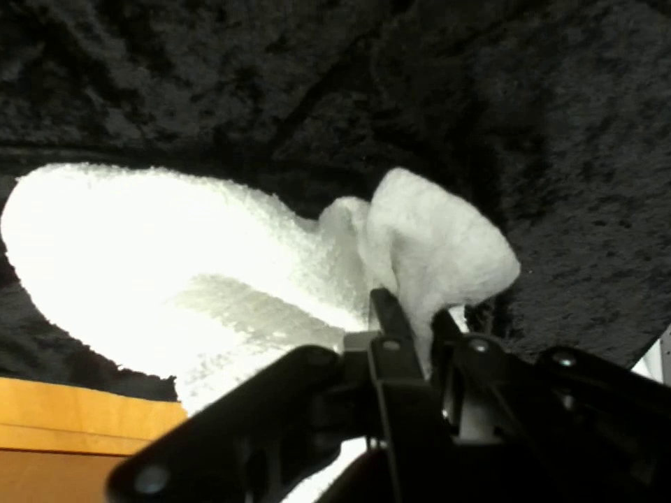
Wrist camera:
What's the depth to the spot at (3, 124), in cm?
approximately 19.3 centimetres

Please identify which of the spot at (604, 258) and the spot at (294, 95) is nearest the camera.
the spot at (294, 95)

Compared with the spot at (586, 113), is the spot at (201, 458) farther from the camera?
nope

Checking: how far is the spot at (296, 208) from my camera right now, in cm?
approximately 21.7 centimetres

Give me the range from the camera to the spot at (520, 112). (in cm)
approximately 19.1 centimetres

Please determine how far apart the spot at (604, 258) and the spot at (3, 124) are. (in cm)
approximately 25.9 centimetres

